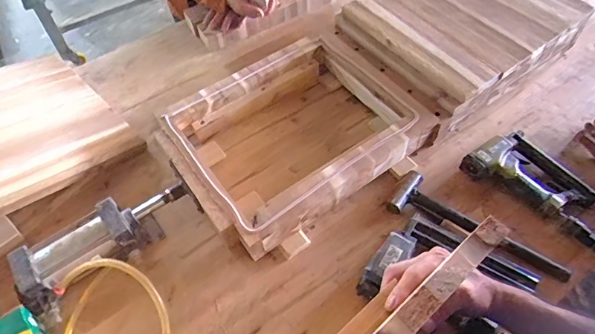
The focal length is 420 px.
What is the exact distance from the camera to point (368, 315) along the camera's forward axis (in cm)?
46.3

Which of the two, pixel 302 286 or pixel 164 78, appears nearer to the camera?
pixel 302 286

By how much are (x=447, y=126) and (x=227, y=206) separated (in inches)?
17.13

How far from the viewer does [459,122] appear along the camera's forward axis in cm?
78.2

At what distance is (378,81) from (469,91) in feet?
0.558

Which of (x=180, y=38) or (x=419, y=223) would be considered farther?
(x=180, y=38)

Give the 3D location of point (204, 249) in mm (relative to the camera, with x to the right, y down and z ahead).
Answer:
(-164, 147, 741)

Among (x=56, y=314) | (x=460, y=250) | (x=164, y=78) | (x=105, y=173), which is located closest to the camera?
(x=460, y=250)

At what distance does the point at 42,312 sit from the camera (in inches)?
25.36

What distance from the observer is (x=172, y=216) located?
77.4 cm

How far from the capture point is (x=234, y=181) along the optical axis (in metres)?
0.810

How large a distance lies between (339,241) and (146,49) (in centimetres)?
69.6

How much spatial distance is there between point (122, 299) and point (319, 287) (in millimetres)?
324

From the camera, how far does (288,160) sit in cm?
86.9

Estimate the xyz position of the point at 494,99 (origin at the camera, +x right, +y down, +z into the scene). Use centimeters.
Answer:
(38.3, -13.3, 81.6)

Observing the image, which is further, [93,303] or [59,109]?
[59,109]

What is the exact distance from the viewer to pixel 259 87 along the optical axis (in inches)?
34.50

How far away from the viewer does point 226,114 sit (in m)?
0.853

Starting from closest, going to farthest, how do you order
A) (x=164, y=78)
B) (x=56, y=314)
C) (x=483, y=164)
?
(x=56, y=314) → (x=483, y=164) → (x=164, y=78)

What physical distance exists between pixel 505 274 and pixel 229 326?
42.7cm

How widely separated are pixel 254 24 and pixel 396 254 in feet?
2.238

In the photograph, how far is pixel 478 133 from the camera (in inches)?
31.53

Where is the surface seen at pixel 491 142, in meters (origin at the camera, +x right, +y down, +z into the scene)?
(0.345, -0.043, 0.742)
